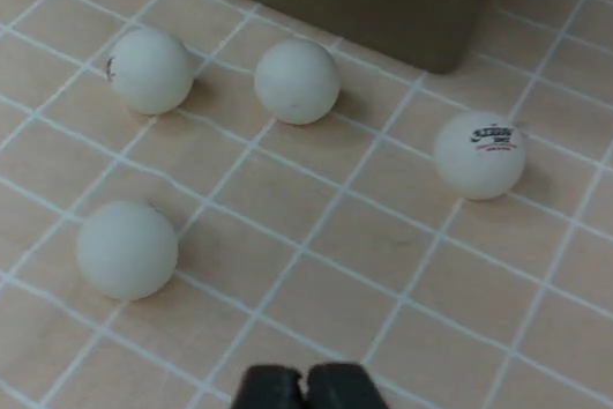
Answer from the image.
Operator: Would you mind estimating how wide the matte white plastic ball near [477, 143] is?
Robot: 4 cm
Operator: If I'm looking through this camera, how far away is the matte white plastic ball near [477, 143]?
Robot: 44 cm
